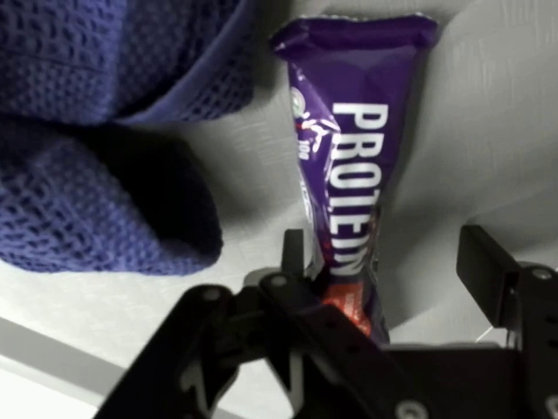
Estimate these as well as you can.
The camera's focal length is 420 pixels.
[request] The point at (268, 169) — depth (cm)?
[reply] The depth of the point at (268, 169) is 16.4 centimeters.
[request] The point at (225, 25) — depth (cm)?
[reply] The depth of the point at (225, 25) is 11.3 centimeters.
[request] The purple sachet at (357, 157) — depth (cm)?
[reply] The depth of the purple sachet at (357, 157) is 13.0 centimeters.
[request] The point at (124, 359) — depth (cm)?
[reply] The depth of the point at (124, 359) is 23.9 centimeters.
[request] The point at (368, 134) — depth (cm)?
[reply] The depth of the point at (368, 134) is 12.7 centimeters.
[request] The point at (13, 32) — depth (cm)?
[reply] The depth of the point at (13, 32) is 11.9 centimeters.
